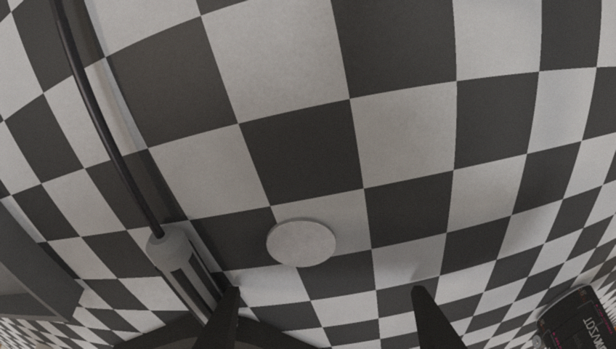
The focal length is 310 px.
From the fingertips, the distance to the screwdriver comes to 6.5 cm.
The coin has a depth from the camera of 10.0 cm.
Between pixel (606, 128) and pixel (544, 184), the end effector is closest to pixel (544, 184).
